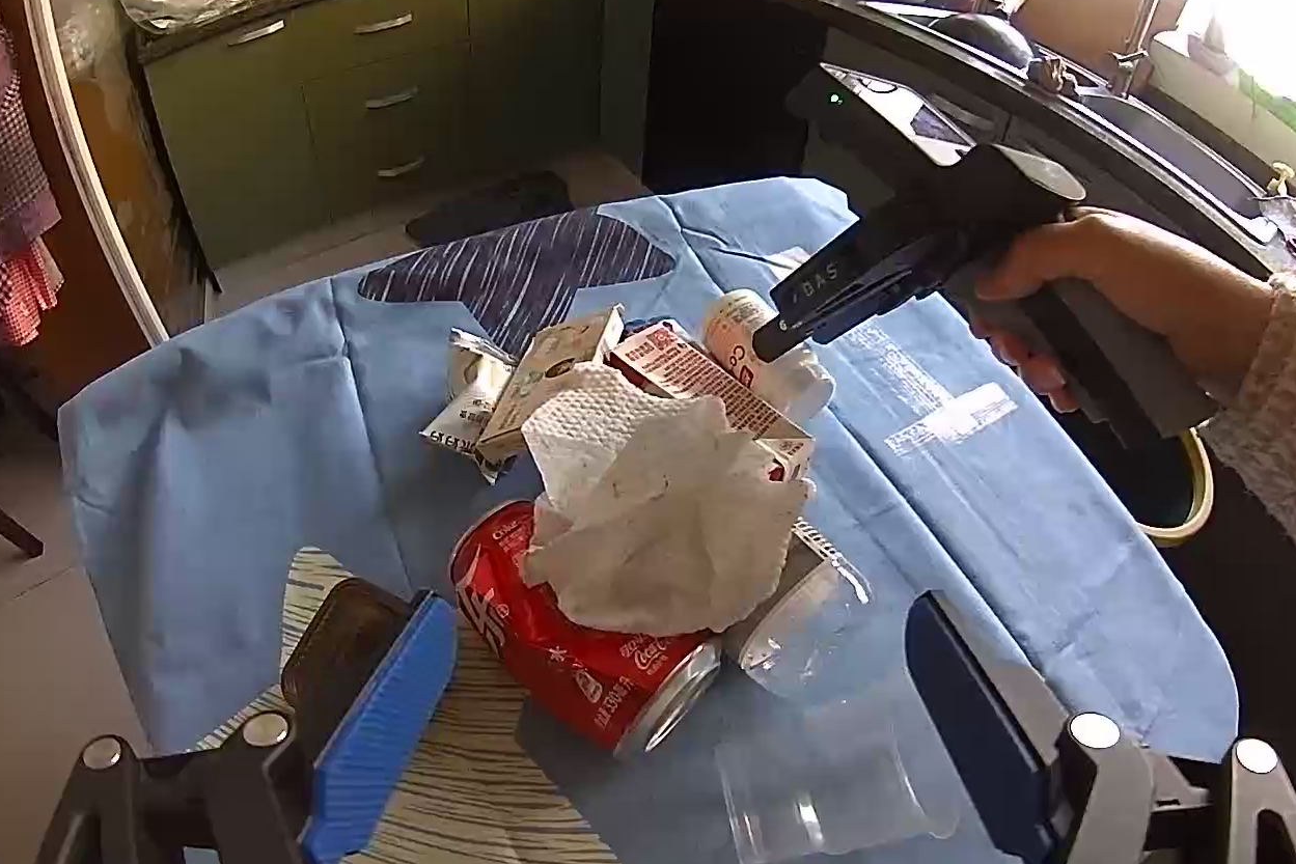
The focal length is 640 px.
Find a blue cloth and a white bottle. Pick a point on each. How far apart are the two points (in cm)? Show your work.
Blue cloth: pixel (267, 434), depth ≈ 34.1 cm
White bottle: pixel (797, 387), depth ≈ 34.9 cm
Gap in the image plane ≈ 32.5 cm
Depth gap = 34.9 − 34.1 = 0.8 cm
Total distance = √(gap in the image plane² + depth gap²) = √(32.5² + 0.8²) = 32.5 cm
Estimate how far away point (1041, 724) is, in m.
0.08
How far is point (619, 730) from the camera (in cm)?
21.5
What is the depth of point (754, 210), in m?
0.50
